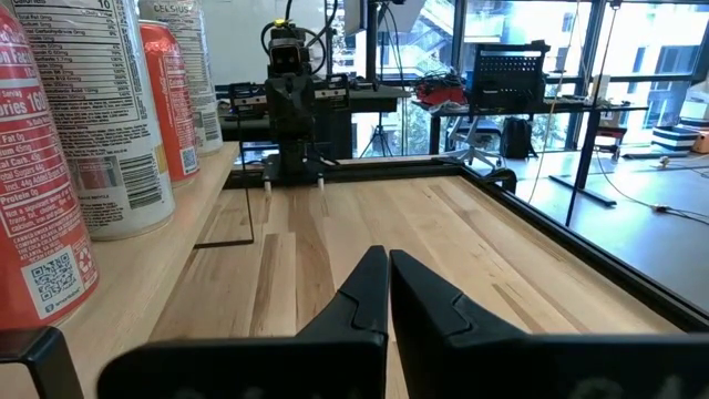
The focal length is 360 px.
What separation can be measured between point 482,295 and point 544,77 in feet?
8.075

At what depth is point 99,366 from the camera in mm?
121

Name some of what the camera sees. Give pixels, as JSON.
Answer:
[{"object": "windows", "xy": [654, 44]}]

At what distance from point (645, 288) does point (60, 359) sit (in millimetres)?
483

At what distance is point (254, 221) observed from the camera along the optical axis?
1.922ft

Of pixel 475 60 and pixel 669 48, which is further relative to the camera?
pixel 669 48

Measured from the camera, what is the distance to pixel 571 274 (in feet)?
1.427

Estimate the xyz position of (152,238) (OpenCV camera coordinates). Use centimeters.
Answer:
(-12.1, 2.3, 20.7)

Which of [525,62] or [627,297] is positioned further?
[525,62]

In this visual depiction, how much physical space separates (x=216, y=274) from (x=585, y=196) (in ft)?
11.390

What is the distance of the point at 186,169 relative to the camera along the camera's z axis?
292 millimetres

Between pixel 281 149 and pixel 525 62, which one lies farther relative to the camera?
pixel 525 62

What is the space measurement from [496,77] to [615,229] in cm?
138.9

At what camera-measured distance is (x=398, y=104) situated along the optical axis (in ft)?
3.900

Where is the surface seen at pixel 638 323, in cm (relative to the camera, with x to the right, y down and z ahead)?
(27.5, 12.3, 35.2)

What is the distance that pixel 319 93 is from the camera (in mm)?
578

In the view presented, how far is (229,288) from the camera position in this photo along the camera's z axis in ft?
1.354

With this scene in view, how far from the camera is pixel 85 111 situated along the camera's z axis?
17.7 centimetres
